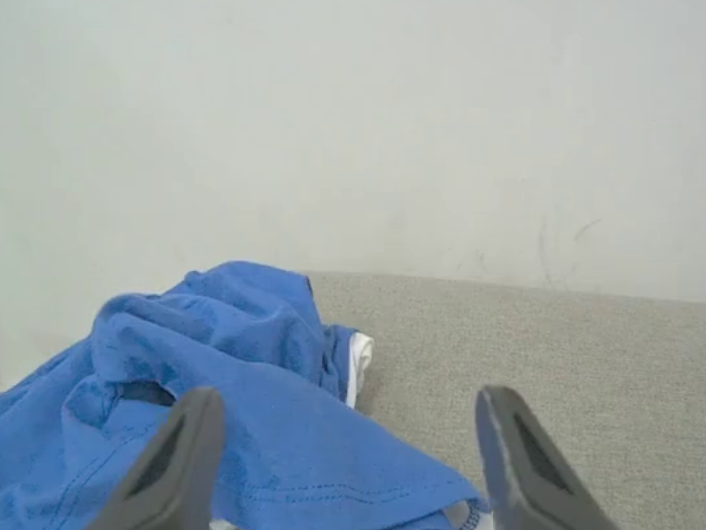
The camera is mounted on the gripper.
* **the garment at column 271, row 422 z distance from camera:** 262 millimetres.
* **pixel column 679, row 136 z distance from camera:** 549 millimetres.
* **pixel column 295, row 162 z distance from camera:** 654 millimetres.
